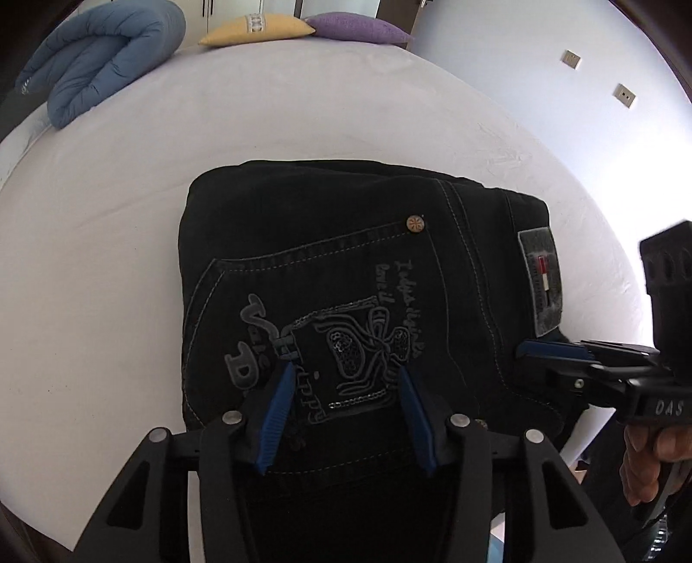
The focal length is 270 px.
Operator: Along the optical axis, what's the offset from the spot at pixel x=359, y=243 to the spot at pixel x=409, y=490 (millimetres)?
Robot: -52
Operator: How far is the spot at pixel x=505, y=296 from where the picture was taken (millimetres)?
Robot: 158
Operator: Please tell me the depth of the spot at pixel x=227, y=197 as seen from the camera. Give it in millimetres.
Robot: 160
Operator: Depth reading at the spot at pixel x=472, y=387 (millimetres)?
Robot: 140
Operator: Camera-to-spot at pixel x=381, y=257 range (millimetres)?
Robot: 154
